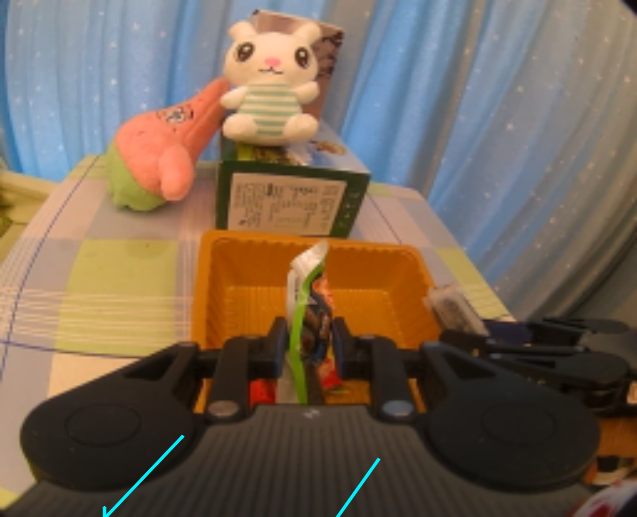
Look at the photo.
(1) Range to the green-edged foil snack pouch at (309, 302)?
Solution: The range from the camera to the green-edged foil snack pouch at (309, 302) is 13.7 centimeters.
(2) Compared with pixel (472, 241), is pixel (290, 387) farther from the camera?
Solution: no
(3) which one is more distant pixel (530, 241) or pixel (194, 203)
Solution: Between pixel (530, 241) and pixel (194, 203), the more distant from the lens is pixel (530, 241).
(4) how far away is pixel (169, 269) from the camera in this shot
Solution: The estimated depth of pixel (169, 269) from the camera is 34.6 centimeters.
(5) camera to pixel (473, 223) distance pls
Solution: The camera is separated from pixel (473, 223) by 79.0 centimeters.
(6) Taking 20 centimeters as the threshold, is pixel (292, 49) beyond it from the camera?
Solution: yes
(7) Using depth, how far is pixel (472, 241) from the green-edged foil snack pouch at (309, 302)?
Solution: The direct distance between pixel (472, 241) and the green-edged foil snack pouch at (309, 302) works out to 85.2 centimeters.
